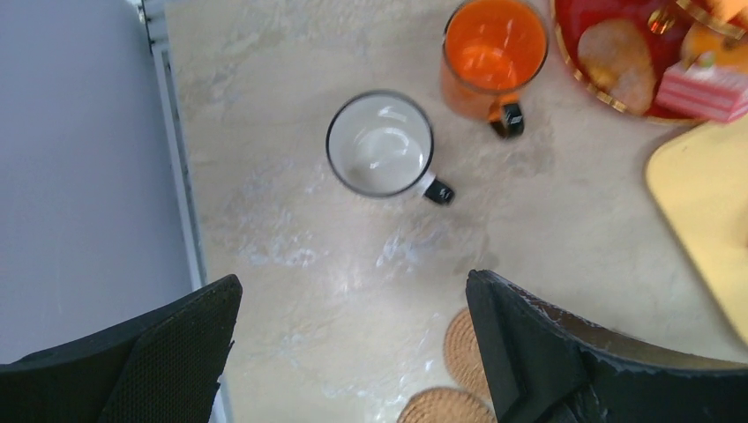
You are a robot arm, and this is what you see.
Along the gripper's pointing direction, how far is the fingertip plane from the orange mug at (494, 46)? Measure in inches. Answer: 11.7 in.
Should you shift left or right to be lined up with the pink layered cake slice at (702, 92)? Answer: Right.
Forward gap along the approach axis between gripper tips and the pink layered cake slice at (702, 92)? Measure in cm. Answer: 22.4 cm.
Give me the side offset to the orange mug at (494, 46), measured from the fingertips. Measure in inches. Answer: 4.8 in right.
